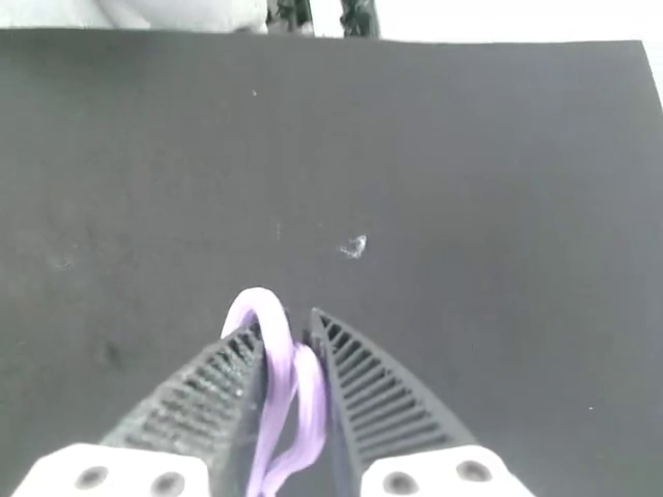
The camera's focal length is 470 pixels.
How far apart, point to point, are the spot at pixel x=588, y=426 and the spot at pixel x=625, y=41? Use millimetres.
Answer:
They're about 304mm apart.
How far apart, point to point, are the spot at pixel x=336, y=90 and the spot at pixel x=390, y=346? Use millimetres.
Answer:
They're about 187mm apart.
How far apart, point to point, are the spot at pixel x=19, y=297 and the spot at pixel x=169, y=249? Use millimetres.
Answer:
They're about 93mm apart.
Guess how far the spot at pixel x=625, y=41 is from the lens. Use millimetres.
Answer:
Maybe 385mm.
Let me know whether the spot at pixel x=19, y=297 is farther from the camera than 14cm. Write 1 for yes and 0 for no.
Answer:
1
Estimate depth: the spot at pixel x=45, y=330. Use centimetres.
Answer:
It's roughly 28.6cm from the lens.
